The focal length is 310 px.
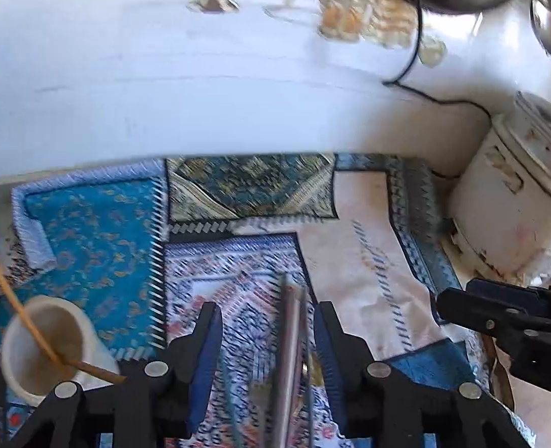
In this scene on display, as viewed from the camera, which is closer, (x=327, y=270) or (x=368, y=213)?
(x=327, y=270)

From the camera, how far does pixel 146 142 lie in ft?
1.21

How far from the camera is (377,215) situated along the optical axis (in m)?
0.47

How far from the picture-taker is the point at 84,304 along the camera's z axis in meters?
0.29

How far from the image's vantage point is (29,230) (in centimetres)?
30.2

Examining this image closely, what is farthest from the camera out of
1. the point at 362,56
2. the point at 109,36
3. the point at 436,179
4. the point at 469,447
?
the point at 436,179

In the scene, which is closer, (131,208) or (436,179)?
(131,208)

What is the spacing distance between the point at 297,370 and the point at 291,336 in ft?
0.12

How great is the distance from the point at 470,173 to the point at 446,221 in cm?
9.0

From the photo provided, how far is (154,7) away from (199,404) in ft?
1.12

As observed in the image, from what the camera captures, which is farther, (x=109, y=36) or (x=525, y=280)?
(x=525, y=280)

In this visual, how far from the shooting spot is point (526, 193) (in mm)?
312

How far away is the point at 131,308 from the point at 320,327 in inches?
10.61

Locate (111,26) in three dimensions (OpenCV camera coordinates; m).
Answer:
(-0.172, -0.212, 0.246)

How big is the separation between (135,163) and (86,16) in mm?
202

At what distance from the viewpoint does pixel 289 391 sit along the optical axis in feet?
0.90

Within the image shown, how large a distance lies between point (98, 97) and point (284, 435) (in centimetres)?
42.0

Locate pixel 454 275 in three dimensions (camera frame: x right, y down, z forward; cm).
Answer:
(28.2, 7.9, 42.6)

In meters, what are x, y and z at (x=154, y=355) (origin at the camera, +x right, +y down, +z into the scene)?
(-0.122, 0.133, 0.278)

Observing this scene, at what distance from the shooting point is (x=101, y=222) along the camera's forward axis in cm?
37.2

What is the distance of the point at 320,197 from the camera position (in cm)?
46.9

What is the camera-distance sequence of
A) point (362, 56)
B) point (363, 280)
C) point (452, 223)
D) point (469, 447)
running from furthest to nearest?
1. point (452, 223)
2. point (363, 280)
3. point (362, 56)
4. point (469, 447)

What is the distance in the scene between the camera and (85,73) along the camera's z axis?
0.28 meters
